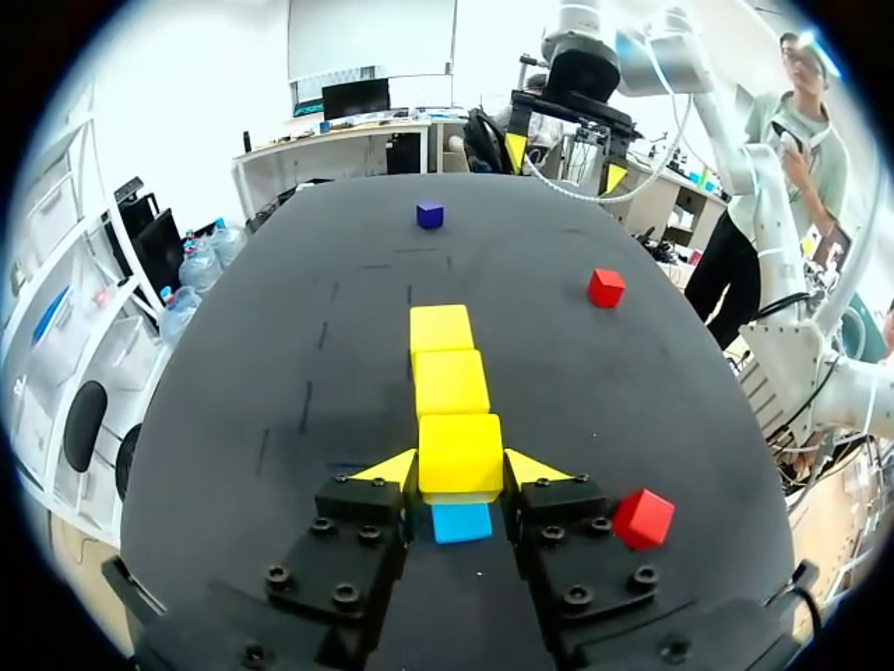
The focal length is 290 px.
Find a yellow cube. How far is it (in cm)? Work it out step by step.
Pixel: (461, 446)
Opposite edges: (419, 457), (502, 457)
Span in pixels = 502 - 419 = 83 px
Real span ~ 3.0 cm
Distance from the camera = focal length * real span / span in pixels = 290 * 3.0 / 83 = 10.5 cm
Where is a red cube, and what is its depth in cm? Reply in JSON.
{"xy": [606, 283], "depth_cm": 28.8}
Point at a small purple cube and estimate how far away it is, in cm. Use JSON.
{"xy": [429, 213], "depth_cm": 38.9}
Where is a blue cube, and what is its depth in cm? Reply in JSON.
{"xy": [464, 523], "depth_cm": 13.4}
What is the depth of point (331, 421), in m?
0.202
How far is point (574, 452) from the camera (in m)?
0.193
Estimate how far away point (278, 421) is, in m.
0.196
